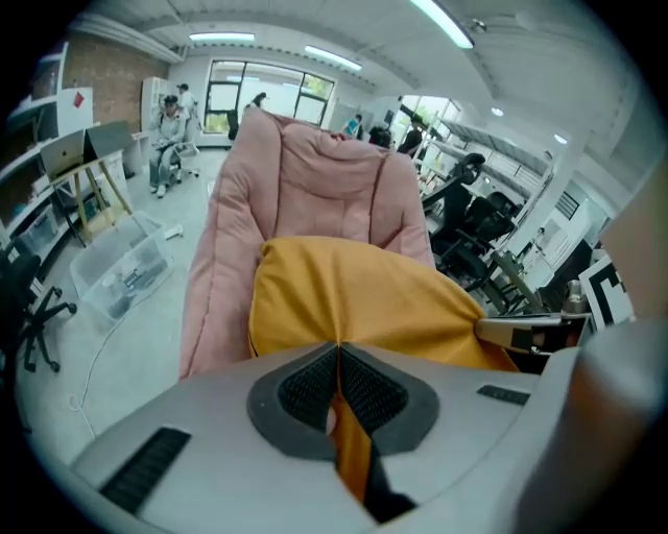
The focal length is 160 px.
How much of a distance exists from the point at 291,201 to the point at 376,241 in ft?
1.065

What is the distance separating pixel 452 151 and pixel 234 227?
309.7 centimetres

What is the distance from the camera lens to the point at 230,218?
11.29 inches

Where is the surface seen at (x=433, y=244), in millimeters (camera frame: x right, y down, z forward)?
(890, -186, 1294)

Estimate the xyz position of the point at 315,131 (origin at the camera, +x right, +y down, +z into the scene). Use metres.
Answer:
(-0.065, -0.437, 0.424)

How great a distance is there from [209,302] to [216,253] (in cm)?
9.5

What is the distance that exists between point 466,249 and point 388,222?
118.8 cm

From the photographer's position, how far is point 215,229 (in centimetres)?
26.2

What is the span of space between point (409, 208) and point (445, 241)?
103.9 cm

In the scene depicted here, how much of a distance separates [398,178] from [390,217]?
15.5cm

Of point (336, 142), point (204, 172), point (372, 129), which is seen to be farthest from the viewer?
point (372, 129)

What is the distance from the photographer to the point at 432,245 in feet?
4.299

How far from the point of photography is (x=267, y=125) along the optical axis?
34.7cm

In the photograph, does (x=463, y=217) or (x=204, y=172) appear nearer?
(x=463, y=217)

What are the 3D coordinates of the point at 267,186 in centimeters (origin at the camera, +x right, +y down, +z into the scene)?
(-18.5, -21.6, 38.6)

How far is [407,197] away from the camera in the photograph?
50.8cm

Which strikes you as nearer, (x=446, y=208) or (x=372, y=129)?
(x=446, y=208)

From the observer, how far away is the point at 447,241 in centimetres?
124.6

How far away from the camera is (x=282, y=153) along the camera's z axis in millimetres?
409

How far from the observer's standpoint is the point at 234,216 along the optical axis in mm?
295

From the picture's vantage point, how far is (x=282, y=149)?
405 millimetres

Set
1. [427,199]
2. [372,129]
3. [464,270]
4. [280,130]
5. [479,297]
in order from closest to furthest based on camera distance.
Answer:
[280,130] < [427,199] < [464,270] < [479,297] < [372,129]

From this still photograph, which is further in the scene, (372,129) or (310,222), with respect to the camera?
(372,129)
